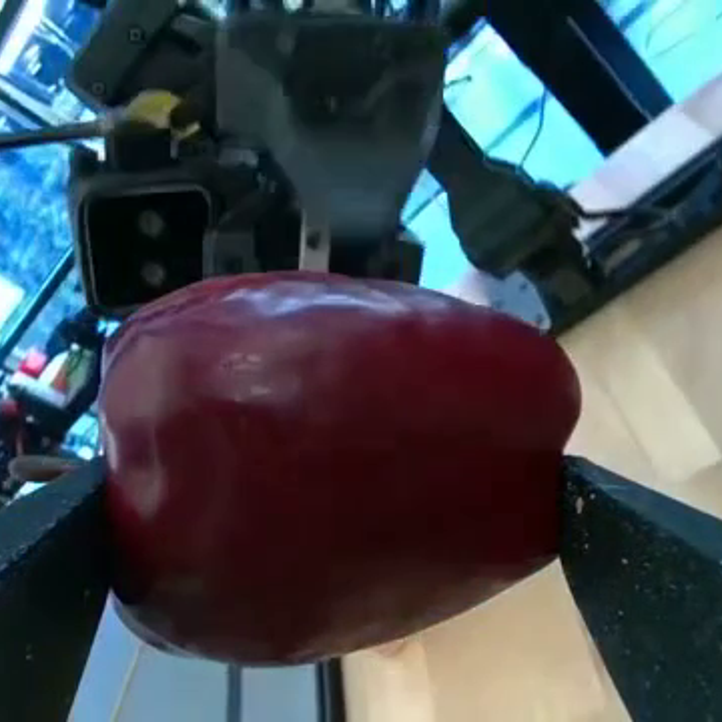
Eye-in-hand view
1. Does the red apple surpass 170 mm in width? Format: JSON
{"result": false}
